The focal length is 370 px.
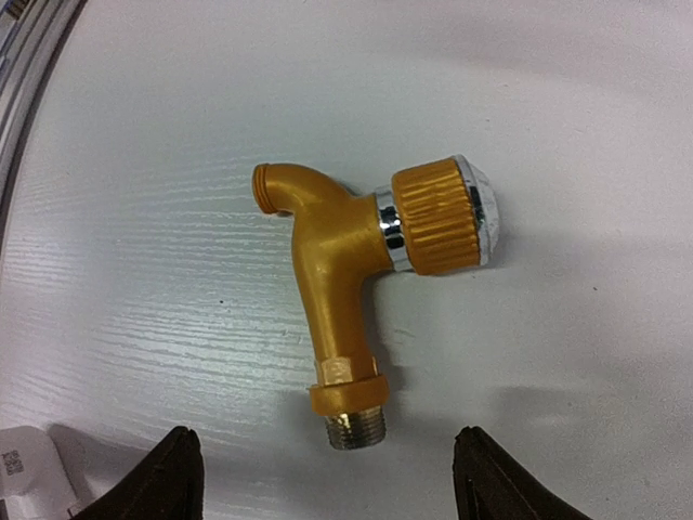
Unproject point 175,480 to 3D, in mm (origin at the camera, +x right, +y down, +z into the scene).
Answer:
(-38, 52, 72)

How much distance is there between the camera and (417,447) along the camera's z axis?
0.130m

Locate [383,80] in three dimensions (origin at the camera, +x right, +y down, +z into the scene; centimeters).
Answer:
(2.1, -8.4, 15.9)

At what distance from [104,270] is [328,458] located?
137 mm

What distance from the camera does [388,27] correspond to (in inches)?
6.50

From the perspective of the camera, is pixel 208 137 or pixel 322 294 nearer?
pixel 322 294

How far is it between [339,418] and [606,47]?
23.3 centimetres

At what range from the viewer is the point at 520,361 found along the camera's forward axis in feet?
0.429

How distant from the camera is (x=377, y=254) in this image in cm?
11.9

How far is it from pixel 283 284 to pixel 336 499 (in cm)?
9.1

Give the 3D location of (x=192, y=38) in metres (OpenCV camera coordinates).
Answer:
(-0.086, -0.131, 0.182)

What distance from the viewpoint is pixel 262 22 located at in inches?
6.94

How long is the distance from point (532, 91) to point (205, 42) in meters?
0.177

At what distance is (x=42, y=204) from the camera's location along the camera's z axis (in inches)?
6.92

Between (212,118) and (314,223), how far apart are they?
0.089 m

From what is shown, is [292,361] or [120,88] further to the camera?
[120,88]

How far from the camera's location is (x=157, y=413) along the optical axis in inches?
5.69

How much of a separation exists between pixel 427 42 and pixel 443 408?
0.168 meters

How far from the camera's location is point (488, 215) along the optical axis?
107 millimetres

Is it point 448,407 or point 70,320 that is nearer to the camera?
point 448,407

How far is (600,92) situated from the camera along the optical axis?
0.146 m

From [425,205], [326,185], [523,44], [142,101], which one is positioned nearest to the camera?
[425,205]

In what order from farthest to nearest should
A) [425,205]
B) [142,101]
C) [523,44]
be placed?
[142,101], [523,44], [425,205]
